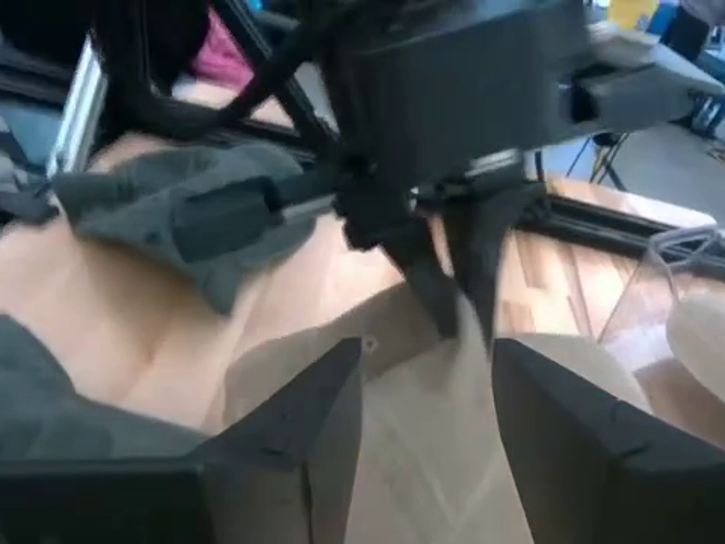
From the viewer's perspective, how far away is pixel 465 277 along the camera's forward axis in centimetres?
19.2

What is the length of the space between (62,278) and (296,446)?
0.358 metres

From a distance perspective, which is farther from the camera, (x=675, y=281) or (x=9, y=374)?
(x=675, y=281)

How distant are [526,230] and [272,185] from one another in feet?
1.385

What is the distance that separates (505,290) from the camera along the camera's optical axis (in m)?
0.447

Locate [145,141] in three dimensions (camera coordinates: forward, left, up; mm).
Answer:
(522, 224, 136)

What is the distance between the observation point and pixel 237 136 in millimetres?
554

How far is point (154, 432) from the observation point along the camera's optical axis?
0.802ft

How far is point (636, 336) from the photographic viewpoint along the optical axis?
42.9 centimetres

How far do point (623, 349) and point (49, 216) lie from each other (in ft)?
1.597

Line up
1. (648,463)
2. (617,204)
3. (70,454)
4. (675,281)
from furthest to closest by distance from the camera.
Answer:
(617,204), (675,281), (70,454), (648,463)

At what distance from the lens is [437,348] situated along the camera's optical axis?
0.195 metres

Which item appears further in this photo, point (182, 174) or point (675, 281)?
point (675, 281)

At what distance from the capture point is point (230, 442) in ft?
0.204

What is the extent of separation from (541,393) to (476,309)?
4.57 inches

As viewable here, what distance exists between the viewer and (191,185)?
1.151 ft

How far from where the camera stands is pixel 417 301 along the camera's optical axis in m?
0.203

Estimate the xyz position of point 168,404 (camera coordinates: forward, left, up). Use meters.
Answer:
(0.295, 0.114, -0.078)

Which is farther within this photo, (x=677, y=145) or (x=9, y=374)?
(x=677, y=145)

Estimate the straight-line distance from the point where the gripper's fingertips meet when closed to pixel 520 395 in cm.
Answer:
2.5

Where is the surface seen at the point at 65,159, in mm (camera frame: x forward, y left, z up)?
(445, 261, 99)

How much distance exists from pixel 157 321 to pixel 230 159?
12.6 centimetres

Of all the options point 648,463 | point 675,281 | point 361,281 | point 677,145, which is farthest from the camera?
point 677,145

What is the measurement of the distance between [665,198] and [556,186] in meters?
2.711

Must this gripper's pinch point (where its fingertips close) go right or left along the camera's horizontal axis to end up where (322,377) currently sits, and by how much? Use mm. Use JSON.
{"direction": "left", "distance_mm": 23}

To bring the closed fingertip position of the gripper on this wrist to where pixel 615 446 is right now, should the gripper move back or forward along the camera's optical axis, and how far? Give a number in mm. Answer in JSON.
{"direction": "back", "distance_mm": 48}

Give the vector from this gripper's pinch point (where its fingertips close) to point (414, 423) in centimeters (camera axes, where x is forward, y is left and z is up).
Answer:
(6.4, -0.3, -3.4)
